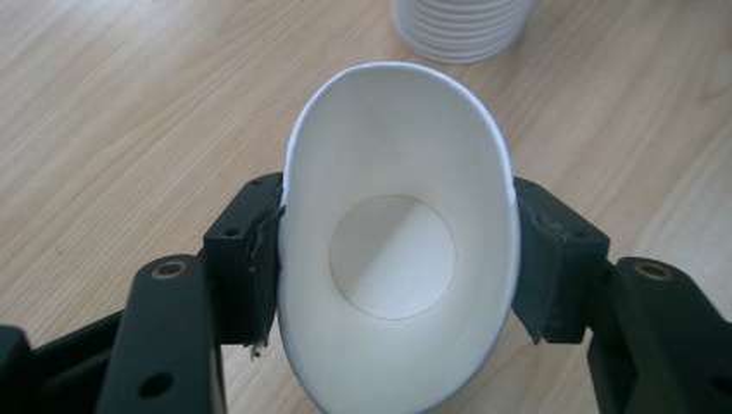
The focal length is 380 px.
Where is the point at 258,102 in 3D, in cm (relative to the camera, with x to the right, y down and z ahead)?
(-5.9, -5.7, 20.5)

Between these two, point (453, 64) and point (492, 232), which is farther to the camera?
point (453, 64)

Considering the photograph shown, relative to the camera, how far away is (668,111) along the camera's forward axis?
0.177 meters

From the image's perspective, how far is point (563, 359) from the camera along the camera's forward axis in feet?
0.506

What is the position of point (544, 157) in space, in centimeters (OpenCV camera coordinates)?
(8.5, -2.4, 17.8)

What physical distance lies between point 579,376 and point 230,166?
0.188 meters

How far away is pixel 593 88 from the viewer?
0.184 meters

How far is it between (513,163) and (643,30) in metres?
0.100

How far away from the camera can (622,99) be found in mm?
181

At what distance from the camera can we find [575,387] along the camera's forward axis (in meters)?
0.151

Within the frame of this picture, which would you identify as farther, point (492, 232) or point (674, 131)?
point (674, 131)

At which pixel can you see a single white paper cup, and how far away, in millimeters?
(397, 249), 156 millimeters

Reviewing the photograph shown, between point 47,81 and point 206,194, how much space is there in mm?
135

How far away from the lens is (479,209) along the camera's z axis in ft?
0.374

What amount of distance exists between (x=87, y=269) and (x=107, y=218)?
0.028 meters

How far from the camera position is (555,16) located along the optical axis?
7.79 inches

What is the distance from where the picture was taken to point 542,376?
0.503 feet

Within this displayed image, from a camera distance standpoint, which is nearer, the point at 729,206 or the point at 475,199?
the point at 475,199
